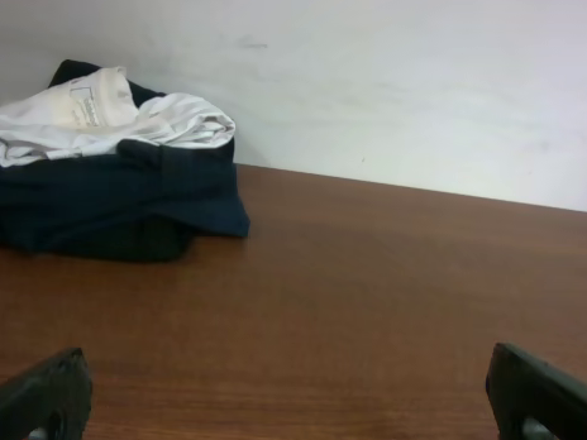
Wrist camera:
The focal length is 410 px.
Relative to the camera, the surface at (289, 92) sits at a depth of 580 millimetres.
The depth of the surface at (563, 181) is 654 millimetres.
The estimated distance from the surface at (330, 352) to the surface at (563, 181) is 544 millimetres.
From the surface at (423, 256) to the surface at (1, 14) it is 610 millimetres.
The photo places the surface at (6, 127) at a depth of 396 millimetres.
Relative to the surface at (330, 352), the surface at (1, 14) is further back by 193 millimetres.
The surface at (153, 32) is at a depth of 537 millimetres.
